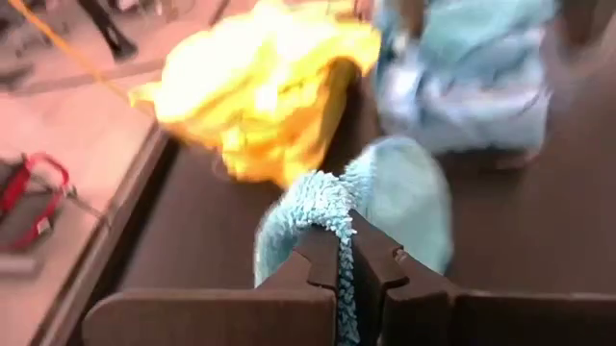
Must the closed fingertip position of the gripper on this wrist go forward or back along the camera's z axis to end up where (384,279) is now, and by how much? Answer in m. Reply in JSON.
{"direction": "back", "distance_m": 0.048}

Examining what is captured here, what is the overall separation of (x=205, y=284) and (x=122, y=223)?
14.6 cm

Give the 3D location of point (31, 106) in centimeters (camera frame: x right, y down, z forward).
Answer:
(-251.8, -63.3, 278.3)

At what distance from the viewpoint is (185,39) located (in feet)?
9.151

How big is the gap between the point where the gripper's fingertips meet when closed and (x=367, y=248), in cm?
3.4

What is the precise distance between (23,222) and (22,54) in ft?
10.973

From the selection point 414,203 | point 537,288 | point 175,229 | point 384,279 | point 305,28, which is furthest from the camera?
point 175,229

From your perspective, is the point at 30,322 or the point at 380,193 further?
the point at 30,322

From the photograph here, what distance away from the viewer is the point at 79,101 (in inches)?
102.10

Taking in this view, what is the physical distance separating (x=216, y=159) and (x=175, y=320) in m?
0.389

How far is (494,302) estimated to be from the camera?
3.5 centimetres

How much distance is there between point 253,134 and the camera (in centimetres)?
30.7

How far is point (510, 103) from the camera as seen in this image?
0.749 feet

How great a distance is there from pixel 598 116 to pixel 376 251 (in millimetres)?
353

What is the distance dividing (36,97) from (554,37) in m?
3.840

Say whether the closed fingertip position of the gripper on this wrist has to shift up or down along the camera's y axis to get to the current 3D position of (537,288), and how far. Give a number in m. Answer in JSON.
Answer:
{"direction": "down", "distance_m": 0.063}

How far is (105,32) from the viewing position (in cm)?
283.1

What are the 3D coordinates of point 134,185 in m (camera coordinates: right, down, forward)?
(-0.228, 0.011, 0.401)

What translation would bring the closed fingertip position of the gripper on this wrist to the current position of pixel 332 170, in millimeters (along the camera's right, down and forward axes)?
(14, -25, 233)

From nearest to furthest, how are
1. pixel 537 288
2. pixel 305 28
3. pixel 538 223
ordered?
pixel 537 288 < pixel 538 223 < pixel 305 28

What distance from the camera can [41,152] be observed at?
221.5 centimetres

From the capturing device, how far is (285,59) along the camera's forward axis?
30.2 cm

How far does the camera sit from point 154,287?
1.013ft

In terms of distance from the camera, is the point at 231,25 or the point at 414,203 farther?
the point at 231,25

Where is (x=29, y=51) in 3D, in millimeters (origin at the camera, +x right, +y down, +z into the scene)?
(-3433, -1526, 3774)

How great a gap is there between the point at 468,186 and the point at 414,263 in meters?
0.253

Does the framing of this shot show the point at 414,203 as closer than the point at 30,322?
Yes
